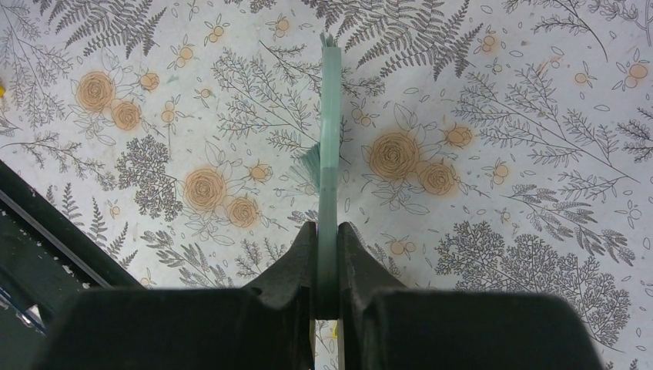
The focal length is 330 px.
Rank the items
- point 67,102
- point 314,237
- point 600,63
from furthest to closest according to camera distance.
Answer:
point 67,102
point 600,63
point 314,237

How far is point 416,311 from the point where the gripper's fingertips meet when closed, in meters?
0.12

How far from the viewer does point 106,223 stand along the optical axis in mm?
314

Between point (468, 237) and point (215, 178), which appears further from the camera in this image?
point (215, 178)

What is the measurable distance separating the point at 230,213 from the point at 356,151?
12.5 cm

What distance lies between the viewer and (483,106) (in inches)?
10.86

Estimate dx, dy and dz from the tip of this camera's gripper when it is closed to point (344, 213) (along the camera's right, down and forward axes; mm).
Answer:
(14, 3, 138)

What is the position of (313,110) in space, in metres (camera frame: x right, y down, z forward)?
(-0.015, -0.069, 0.293)

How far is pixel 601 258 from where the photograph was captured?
0.26 m

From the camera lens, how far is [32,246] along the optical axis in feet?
1.06

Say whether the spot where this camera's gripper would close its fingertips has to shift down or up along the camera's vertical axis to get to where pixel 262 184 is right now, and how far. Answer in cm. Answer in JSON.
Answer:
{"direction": "up", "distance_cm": 2.2}

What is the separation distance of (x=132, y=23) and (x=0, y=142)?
180 mm

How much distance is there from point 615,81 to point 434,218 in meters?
0.18

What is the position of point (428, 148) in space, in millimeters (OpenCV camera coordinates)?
(83, -34, 280)

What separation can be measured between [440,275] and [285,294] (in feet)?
0.77

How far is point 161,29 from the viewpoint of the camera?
1.022ft

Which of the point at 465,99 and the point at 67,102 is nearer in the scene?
the point at 465,99

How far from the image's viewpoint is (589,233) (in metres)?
0.26

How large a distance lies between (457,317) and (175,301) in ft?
0.09

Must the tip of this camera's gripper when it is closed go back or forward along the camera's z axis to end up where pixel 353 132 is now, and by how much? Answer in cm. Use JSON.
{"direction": "forward", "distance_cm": 13.9}

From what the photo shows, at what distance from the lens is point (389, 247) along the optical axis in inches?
11.12

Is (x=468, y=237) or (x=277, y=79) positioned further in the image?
(x=277, y=79)

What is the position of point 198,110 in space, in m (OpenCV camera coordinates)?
(-0.121, -0.072, 0.305)

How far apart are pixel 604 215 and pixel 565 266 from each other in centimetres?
5.1

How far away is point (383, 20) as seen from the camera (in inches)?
11.31

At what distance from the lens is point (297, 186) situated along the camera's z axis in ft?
0.96

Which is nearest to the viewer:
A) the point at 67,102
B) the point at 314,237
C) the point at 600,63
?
the point at 314,237
